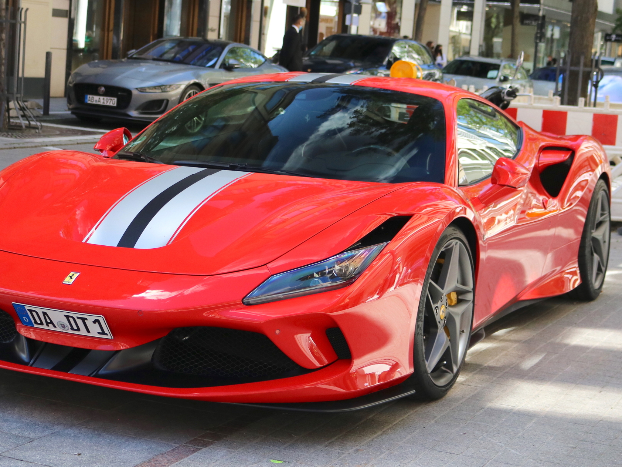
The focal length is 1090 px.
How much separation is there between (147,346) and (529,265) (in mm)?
2555

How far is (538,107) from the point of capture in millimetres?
10231

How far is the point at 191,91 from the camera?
15725 millimetres

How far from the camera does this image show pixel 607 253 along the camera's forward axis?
7.09 meters

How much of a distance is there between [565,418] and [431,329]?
0.63 metres

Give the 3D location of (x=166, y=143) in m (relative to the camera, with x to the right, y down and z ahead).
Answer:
(-0.67, -0.42, 5.01)

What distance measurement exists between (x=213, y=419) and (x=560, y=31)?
57172 mm

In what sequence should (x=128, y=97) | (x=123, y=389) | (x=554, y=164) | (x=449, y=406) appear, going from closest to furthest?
(x=123, y=389), (x=449, y=406), (x=554, y=164), (x=128, y=97)

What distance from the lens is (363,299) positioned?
379 centimetres

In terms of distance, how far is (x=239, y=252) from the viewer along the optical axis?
3.83 meters

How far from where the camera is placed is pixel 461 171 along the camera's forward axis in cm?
496

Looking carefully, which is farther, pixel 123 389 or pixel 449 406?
pixel 449 406

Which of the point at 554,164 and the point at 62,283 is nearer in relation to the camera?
the point at 62,283

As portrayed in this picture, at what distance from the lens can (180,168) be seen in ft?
15.0

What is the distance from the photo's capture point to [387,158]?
4797 mm

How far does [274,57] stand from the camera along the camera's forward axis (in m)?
22.6

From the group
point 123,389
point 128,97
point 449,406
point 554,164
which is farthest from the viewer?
point 128,97

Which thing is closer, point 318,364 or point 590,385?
point 318,364

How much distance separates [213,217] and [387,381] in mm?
879

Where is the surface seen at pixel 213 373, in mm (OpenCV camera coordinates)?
(-337, 485, 3763)

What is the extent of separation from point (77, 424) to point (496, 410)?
1.69 m

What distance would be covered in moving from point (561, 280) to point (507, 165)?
139cm

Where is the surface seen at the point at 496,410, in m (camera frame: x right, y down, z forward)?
(0.75, 0.71, 4.43)
